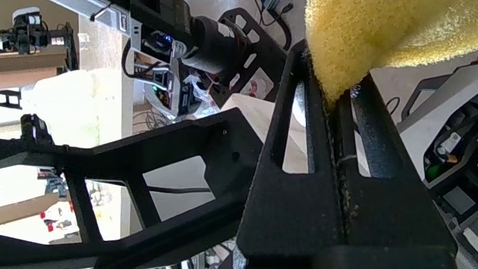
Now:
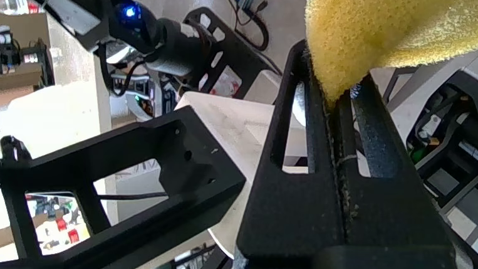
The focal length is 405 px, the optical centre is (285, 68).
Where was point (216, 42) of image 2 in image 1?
[250, 44]
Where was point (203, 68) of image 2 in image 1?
[236, 68]
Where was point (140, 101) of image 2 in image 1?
[157, 91]
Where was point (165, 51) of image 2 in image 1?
[201, 48]
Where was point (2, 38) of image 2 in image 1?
[31, 19]
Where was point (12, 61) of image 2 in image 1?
[39, 43]
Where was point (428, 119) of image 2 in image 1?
[447, 136]
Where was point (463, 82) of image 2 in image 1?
out of view
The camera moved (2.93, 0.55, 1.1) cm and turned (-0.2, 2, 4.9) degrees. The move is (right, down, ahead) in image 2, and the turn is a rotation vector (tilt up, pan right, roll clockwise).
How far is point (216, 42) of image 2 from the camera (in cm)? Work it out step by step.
Match in image 1: (250, 44)
Lens distortion: small
With the camera's turn undone = (250, 44) rotated by (0.2, -2, -4.9) degrees = (234, 46)
Shift in x = 234 − 216 = 18 px
Pixels from centre = 234 − 285 = -51 px
Depth = (focal length × move right − pixels from centre × move ahead) / shift = (405 × 2.93 − (-51) × 1.1) / 18 = (1186.65 − (-56.1)) / 18 = 1242.75 / 18 = 69.0 cm
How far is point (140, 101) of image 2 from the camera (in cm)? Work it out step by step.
Match in image 1: (157, 91)
Lens distortion: small
With the camera's turn undone = (157, 91) rotated by (0.2, -2, -4.9) degrees = (144, 101)
Shift in x = 144 − 140 = 4 px, too small to triangulate
Estimated depth ≈ 288.0 cm
